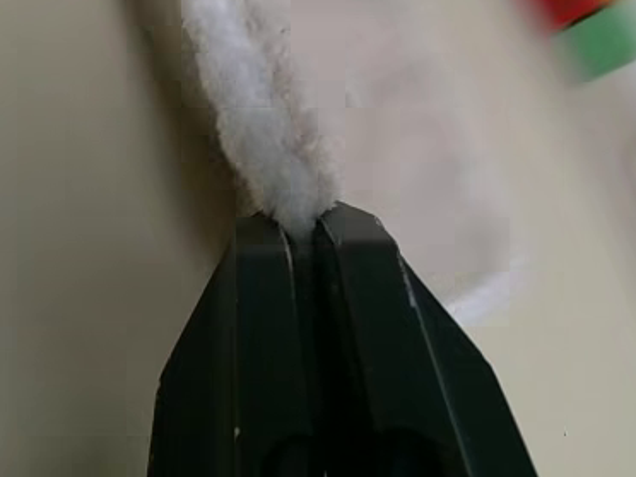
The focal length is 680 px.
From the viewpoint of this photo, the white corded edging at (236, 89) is 9.2cm away.
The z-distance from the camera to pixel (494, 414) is 6.6cm.
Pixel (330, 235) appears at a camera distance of 7.9cm.
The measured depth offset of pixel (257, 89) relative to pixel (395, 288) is 2.2cm.
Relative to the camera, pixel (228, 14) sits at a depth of 9.6cm.
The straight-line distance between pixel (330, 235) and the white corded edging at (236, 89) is 2.7cm.
